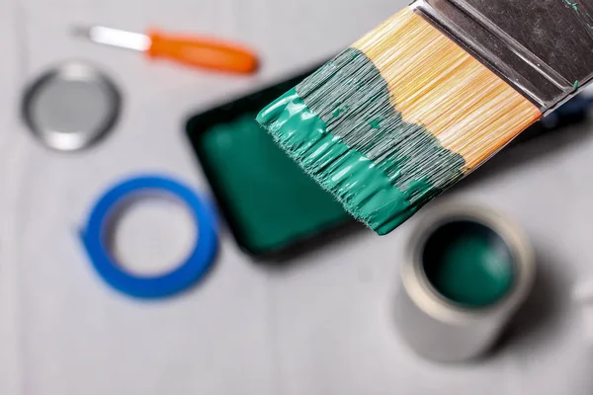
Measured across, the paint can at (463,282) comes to 9.2cm.
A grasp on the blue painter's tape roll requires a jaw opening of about 11.5cm.
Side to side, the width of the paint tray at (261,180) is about 14.5cm.
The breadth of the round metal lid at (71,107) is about 8.8cm.
